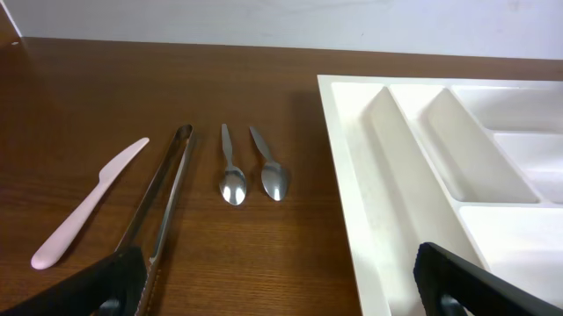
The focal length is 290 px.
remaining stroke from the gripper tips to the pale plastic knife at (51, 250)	10.9cm
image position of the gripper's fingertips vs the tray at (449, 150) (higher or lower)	lower
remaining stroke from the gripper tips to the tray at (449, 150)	25.3cm
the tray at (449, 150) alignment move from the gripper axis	right: 20.8cm, down: 7.5cm
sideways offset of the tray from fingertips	right: 20.8cm
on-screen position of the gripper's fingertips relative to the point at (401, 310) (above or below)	above
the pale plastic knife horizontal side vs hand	left
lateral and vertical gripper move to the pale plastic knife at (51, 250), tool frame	left: 19.5cm, down: 10.3cm
